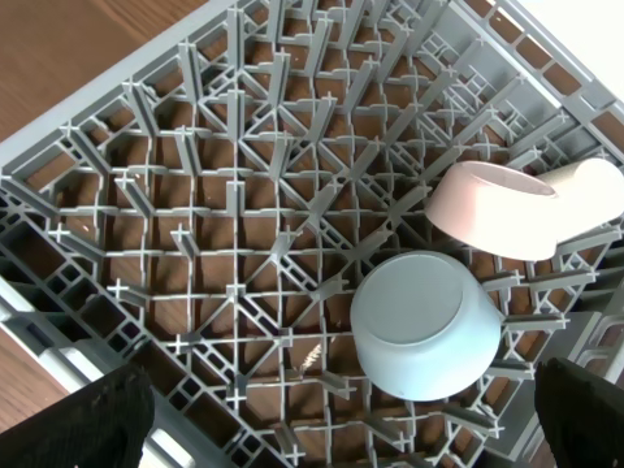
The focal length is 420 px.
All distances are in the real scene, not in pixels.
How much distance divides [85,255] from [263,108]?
208 millimetres

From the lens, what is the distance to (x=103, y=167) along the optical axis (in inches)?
15.04

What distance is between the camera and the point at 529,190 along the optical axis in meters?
0.327

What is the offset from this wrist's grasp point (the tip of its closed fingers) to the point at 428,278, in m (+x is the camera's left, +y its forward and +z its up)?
(-0.084, 0.223, 0.000)

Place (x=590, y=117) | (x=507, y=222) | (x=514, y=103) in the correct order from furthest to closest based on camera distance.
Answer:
(x=514, y=103), (x=590, y=117), (x=507, y=222)

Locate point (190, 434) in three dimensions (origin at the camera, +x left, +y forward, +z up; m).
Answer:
(0.095, 0.335, -0.157)

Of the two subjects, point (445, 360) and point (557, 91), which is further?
point (557, 91)

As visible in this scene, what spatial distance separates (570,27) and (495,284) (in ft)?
1.092

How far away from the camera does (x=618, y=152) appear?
416 millimetres

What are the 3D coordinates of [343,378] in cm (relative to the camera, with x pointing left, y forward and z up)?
(-2.7, 35.9, -12.4)

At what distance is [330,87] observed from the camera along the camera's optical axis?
1.459 ft

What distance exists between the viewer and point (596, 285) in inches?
16.52

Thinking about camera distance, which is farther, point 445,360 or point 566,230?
point 566,230

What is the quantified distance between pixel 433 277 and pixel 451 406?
0.142 m

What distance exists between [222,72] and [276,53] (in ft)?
0.187

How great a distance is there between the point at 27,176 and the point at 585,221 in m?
0.488

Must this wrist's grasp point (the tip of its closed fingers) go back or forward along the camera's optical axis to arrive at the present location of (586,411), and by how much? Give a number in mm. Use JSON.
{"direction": "back", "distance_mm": 26}

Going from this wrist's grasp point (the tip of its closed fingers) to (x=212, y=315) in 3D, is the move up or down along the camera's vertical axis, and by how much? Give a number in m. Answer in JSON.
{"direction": "down", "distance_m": 0.036}

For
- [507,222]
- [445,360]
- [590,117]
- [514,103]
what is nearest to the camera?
[445,360]

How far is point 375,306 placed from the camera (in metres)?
0.324

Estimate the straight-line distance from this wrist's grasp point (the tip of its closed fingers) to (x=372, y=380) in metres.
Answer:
0.250

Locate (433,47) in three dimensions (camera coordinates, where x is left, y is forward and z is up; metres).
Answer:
(-0.139, 0.474, 0.213)

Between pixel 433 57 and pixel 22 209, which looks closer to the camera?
pixel 22 209

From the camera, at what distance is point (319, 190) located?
1.350 feet

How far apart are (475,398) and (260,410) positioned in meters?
0.199

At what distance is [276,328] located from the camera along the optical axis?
376 mm

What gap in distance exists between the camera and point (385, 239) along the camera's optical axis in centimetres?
40.0
